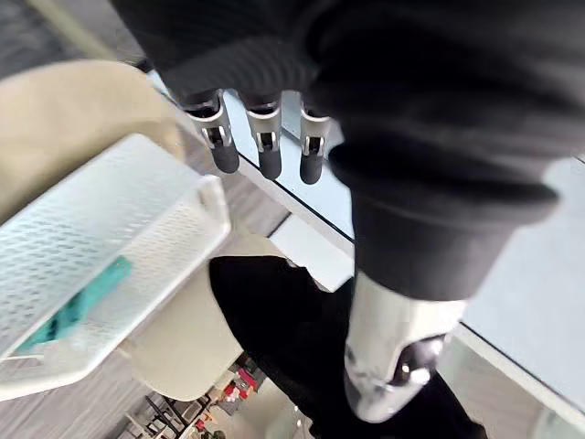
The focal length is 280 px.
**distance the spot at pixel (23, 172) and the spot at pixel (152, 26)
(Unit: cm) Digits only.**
38.7

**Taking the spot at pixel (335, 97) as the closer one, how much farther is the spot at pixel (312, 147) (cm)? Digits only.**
10.5

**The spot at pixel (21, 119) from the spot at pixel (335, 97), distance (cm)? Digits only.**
38.6

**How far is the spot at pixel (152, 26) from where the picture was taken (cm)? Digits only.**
6.2

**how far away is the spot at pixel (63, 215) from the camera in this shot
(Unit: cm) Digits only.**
35.8

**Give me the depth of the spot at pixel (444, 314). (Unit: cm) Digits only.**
6.6

